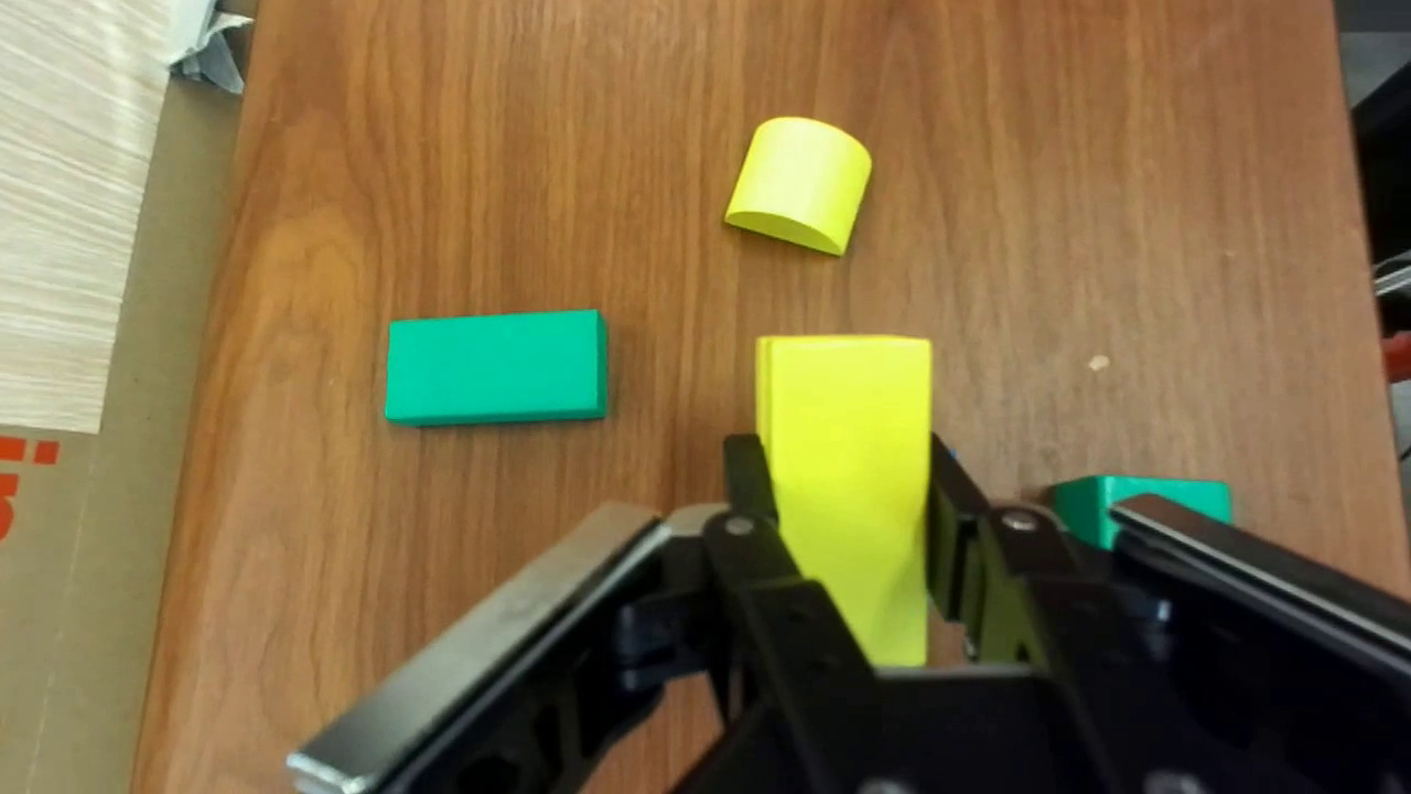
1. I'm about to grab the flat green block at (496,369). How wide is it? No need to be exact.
3 centimeters
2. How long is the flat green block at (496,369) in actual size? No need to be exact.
6 centimeters
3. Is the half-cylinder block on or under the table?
On
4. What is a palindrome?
A palindrome is a word or phrase that reads the same forwards and backwards.
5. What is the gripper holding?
A yellow rectangular block
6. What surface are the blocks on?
They are on a brown wood-grain tabletop.
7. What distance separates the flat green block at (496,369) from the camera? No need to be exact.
22 centimeters
